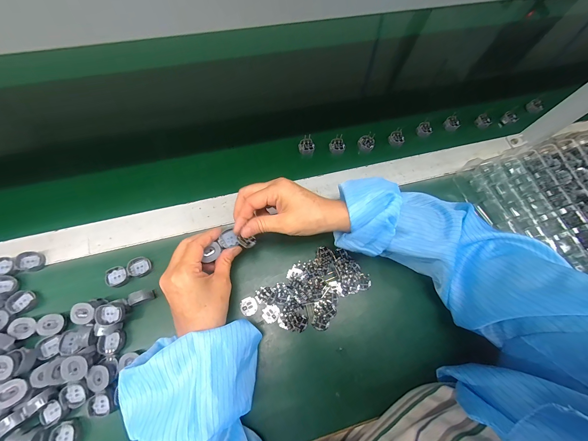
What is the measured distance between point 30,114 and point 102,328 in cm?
134.2

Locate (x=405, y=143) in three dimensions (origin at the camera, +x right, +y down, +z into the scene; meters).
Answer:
(0.206, -0.142, 0.474)

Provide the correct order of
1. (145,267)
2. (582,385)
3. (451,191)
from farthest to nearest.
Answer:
(451,191), (145,267), (582,385)

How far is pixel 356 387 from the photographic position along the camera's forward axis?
13.10 inches

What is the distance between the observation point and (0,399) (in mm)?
277

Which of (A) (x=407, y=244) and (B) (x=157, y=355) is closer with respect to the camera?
(B) (x=157, y=355)

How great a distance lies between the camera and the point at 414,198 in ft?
1.18

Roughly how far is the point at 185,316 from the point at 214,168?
2.632 ft

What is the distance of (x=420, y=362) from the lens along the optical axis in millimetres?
339

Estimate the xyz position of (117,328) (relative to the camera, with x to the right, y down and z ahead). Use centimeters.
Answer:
(-22.2, 13.6, 32.2)

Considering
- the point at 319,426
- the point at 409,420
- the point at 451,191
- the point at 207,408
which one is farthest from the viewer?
the point at 451,191

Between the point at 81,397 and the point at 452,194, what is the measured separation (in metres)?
0.60

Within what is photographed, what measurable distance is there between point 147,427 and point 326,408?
0.20 metres

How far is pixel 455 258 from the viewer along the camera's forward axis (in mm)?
308

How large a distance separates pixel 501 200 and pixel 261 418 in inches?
19.45

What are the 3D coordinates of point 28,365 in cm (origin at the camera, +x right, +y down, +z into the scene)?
(-30.7, 16.7, 29.6)

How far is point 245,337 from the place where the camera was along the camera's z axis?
279 millimetres

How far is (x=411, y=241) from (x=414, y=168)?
186 mm

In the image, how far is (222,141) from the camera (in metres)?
1.18

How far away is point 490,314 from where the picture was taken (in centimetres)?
26.7

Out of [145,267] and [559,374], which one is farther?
[145,267]

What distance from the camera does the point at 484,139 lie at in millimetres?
494
